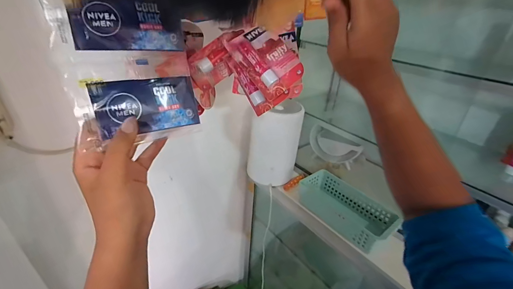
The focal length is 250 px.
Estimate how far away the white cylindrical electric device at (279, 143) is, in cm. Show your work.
Edge pixels: (289, 99), (273, 186)
Physical size: about 31.7 cm
Apparent size = sqrt((289 - 273)^2 + (186 - 99)^2) = 88 px
Depth = focal length * physical size / apparent size = 250 * 31.7 / 88 = 90.1 cm
